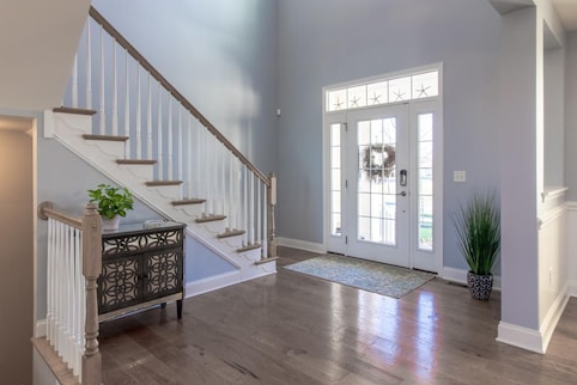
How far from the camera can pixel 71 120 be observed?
8.90ft

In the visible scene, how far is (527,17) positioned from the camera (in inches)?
96.2

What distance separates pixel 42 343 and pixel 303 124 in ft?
13.5

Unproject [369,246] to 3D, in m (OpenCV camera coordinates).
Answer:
(1.07, 0.72, 4.78)

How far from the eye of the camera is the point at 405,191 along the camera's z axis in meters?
4.37

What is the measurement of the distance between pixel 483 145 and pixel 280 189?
120 inches

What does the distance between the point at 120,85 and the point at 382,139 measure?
3250 millimetres

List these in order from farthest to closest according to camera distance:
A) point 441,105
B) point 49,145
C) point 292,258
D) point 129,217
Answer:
point 292,258 > point 441,105 > point 129,217 > point 49,145

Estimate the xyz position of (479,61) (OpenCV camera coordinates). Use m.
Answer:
(2.03, -1.40, 3.76)

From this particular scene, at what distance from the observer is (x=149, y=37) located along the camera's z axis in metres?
4.33

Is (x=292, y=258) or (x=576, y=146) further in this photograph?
(x=292, y=258)

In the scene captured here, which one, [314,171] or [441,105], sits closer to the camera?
[441,105]

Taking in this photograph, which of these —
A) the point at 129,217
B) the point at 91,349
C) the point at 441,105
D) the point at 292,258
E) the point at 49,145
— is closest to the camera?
the point at 91,349

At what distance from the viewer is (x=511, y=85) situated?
8.29 ft

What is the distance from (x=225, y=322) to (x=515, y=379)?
2.04 meters

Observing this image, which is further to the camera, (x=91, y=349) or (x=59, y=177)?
(x=59, y=177)

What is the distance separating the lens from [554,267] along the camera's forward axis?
305 cm

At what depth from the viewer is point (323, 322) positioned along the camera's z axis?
9.77 feet

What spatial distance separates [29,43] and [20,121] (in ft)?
2.87

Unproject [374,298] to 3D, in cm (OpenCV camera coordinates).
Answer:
(82, 101, 349)

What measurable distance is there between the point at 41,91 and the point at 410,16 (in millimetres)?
3950

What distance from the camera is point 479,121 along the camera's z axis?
12.5 ft

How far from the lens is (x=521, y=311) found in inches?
101
